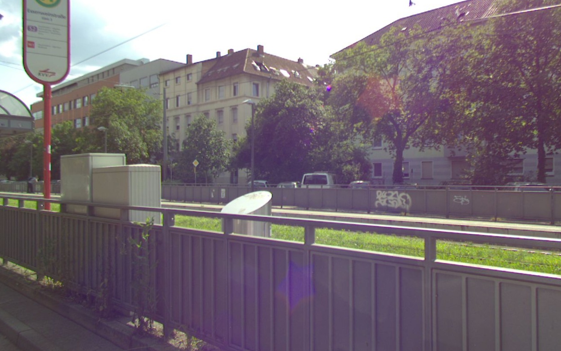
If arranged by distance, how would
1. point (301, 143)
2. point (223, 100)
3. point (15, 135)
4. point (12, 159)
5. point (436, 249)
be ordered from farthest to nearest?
point (12, 159) → point (223, 100) → point (301, 143) → point (15, 135) → point (436, 249)

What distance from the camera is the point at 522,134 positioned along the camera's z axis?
26.0 metres

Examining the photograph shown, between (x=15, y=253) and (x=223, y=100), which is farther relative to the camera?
(x=223, y=100)

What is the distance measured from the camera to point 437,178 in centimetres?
4041

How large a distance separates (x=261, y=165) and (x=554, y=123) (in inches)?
830

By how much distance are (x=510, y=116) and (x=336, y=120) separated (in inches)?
456

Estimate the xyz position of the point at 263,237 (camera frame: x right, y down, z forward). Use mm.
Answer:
(-402, 1444, 10842)

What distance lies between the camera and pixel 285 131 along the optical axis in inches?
1391

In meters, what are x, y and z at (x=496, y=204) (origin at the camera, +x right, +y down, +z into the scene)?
(6.11, 0.79, 12.61)

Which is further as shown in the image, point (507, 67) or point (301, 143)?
point (301, 143)

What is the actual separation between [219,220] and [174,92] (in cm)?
5711

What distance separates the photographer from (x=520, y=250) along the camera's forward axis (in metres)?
9.12

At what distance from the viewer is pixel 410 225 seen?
1179 centimetres

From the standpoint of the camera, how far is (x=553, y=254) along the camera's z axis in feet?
31.7

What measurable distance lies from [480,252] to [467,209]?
463 cm

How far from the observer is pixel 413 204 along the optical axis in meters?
14.4

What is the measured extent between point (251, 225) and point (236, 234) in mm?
2392

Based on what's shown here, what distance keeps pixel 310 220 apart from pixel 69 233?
10.0 metres

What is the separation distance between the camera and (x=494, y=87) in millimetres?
21985

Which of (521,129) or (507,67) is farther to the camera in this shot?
(521,129)

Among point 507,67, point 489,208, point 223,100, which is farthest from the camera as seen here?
point 223,100

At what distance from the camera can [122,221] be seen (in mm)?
3792

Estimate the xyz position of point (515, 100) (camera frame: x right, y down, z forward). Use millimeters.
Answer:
(11783, -3659, 22266)
